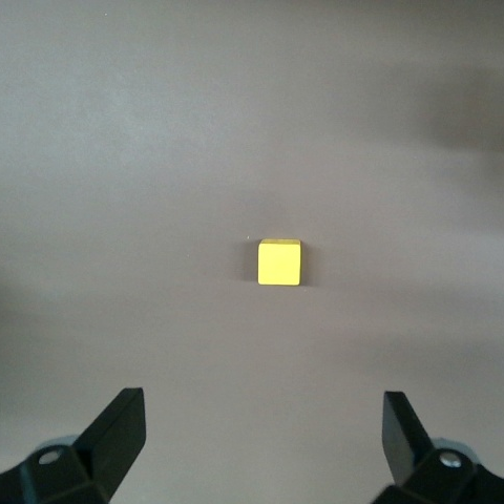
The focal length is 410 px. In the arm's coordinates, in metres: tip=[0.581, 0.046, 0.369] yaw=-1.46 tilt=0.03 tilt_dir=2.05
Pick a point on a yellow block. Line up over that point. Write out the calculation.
Yellow block: pixel (278, 263)
Spot straight below the gripper: (289, 269)
Error right in the picture ~ -0.013 m
Error up in the picture ~ 0.009 m
Picture right, in the arm's axes = (cos(yaw), sin(yaw)) = (cos(-1.46), sin(-1.46)) = (0.111, -0.994)
Picture up, in the arm's axes = (-sin(yaw), cos(yaw)) = (0.994, 0.111)
Move = error right * picture right + error up * picture up = -0.013 * (0.111, -0.994) + 0.009 * (0.994, 0.111) = (0.008, 0.014) m
New position = tip + move = (0.581, 0.046) + (0.008, 0.014) = (0.589, 0.060) m
Length of the move = sqrt(0.008**2 + 0.014**2) = 0.016 m
Lined up before the move (within 0.02 m)? 0.016 < 0.02, so yes
